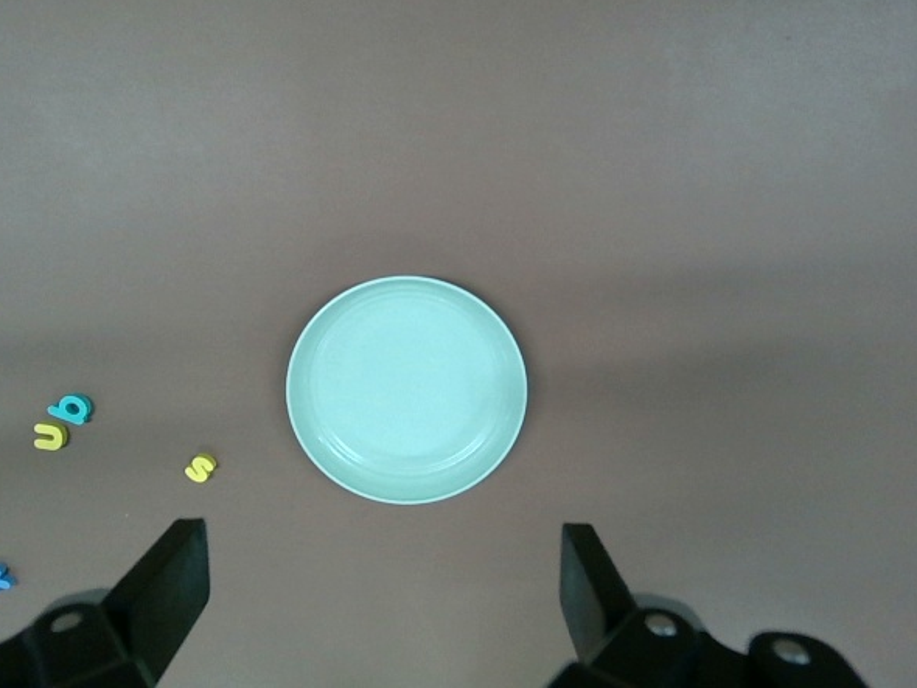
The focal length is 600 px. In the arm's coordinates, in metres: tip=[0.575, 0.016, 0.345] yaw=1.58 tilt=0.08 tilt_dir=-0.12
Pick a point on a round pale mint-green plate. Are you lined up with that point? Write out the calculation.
Round pale mint-green plate: at (406, 370)
Where the gripper would land: (416, 310)
Gap right in the image: about -0.009 m
Gap up in the image: about -0.052 m
Image right, in the arm's axes = (cos(yaw), sin(yaw)) = (cos(1.58), sin(1.58)) = (-0.009, 1.000)
Image up, in the arm's axes = (-sin(yaw), cos(yaw)) = (-1.000, -0.009)
Move = gap right * image right + gap up * image up = -0.009 * (-0.009, 1.000) + (-0.052) * (-1.000, -0.009) = (0.052, -0.009) m
Target = tip + move = (0.575, 0.016) + (0.052, -0.009) = (0.627, 0.007) m
Length of the move = sqrt(0.052^2 + (-0.009)^2) = 0.053 m
Lined up (within 0.02 m)? 0.053 >= 0.02, so no
